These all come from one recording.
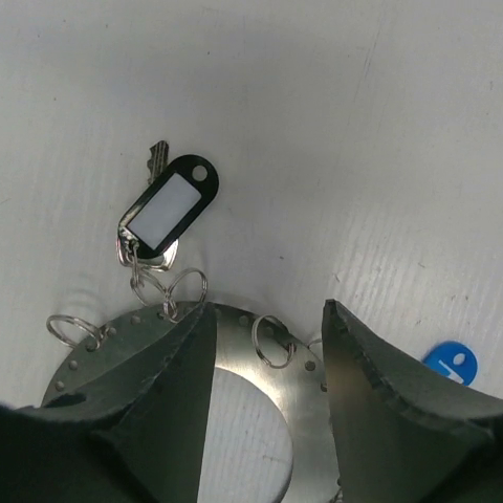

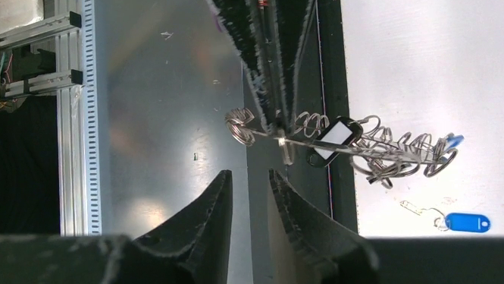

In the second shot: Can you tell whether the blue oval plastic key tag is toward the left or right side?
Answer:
right
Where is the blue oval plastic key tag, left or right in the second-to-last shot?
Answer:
right
